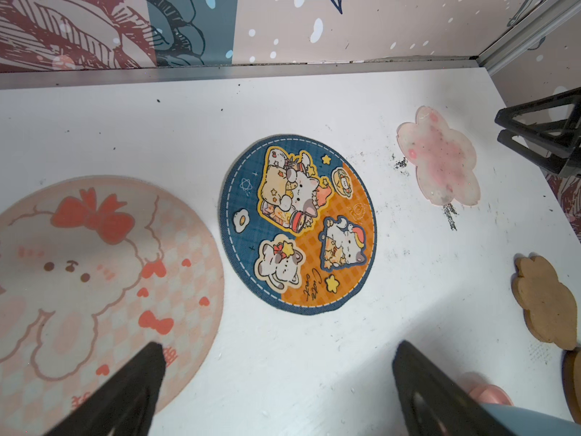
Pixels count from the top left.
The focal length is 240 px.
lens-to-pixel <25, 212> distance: 172 millimeters
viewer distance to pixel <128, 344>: 177 millimeters
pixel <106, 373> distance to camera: 168 millimeters
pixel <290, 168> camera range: 271 millimeters
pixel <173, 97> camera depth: 241 millimeters
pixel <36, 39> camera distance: 199 millimeters
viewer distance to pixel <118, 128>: 214 millimeters
